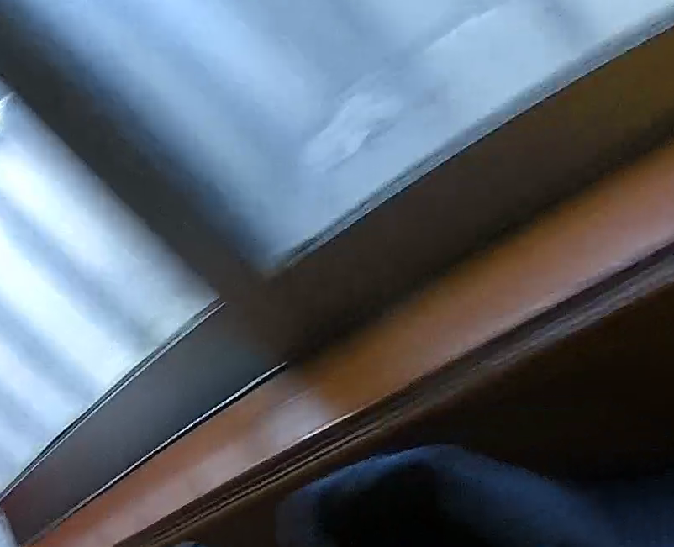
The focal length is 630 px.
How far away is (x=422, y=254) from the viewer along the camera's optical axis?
31.6cm

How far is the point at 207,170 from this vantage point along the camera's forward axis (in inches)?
13.17

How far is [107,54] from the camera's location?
0.319 metres

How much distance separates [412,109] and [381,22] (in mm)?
56

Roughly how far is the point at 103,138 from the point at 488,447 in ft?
0.795

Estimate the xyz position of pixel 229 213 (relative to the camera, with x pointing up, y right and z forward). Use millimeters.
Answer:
(33, -58, 330)

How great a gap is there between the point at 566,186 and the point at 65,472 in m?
0.457

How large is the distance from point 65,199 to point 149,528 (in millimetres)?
284

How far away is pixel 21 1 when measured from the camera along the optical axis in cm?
29.3

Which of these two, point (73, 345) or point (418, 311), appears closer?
point (418, 311)

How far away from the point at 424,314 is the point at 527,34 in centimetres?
18.0

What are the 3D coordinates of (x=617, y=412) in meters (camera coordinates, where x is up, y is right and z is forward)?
(-0.051, 0.110, 0.222)

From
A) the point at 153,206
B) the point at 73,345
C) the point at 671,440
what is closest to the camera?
the point at 671,440

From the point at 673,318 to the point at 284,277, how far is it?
0.201 metres

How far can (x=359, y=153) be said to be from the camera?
1.200 ft

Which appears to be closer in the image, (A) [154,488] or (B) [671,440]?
(B) [671,440]

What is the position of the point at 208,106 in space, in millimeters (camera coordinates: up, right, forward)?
(103, -77, 362)

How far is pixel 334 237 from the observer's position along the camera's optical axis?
0.322m

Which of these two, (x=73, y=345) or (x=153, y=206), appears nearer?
(x=153, y=206)

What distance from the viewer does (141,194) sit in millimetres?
319

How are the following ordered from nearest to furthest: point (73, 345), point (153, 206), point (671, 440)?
point (671, 440) → point (153, 206) → point (73, 345)

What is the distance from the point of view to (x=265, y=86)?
0.360 metres

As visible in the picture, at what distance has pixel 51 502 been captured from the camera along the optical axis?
0.508 metres
